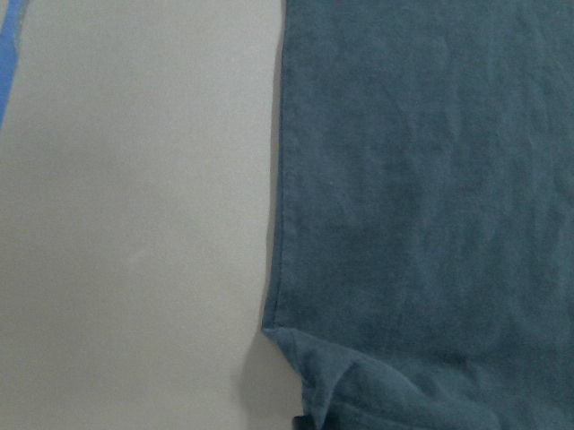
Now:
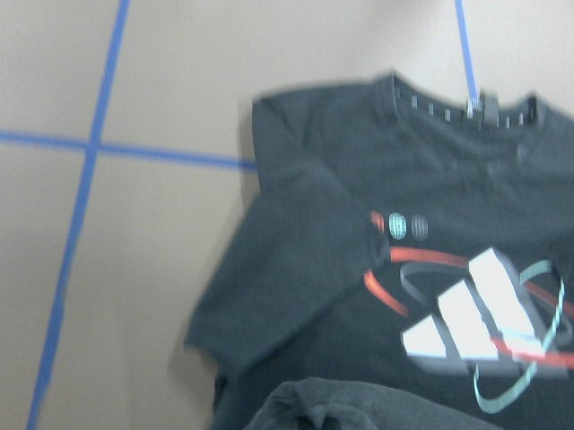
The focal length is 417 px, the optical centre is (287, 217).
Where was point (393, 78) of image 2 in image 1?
out of view
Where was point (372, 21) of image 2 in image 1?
out of view
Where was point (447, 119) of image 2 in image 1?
out of view
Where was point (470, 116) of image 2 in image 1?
out of view
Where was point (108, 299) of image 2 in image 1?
out of view
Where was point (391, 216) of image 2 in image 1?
out of view
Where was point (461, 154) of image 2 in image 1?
out of view
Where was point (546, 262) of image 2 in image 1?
out of view
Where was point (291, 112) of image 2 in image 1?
out of view
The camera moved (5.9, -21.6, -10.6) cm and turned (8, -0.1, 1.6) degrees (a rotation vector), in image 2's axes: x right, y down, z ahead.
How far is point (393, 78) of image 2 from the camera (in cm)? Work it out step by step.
Same point in image 1: out of view, so can't triangulate
Estimated depth ~ 47.3 cm
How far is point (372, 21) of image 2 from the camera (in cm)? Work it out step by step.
Same point in image 1: out of view, so can't triangulate
Estimated depth ~ 51.6 cm
